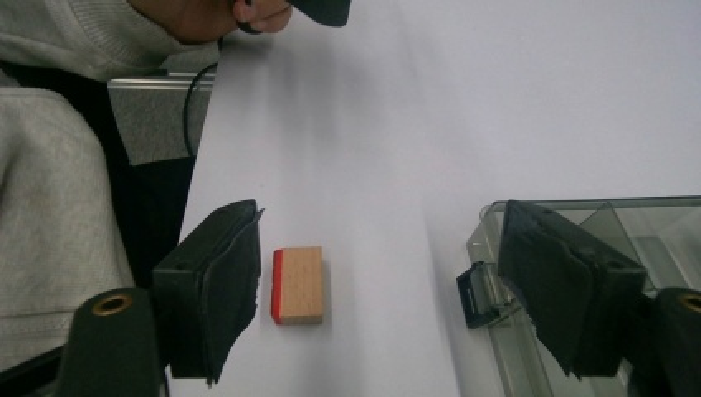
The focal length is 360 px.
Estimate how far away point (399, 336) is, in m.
0.18
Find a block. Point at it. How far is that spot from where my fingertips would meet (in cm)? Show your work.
Where the fingertips would meet: pixel (378, 219), depth ≈ 11.2 cm
Block: pixel (298, 270), depth ≈ 17.7 cm
Ahead = object depth - fingertip depth = 17.7 - 11.2 = 6.5 cm
Right of the fingertips ≈ -3.4 cm
Down from the fingertips ≈ 2.9 cm
Total distance = √(ahead² + right² + down²) = √(6.5² + (-3.4)² + 2.9²) = 7.9 cm
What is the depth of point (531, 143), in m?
0.26
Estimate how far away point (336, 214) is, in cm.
21.4
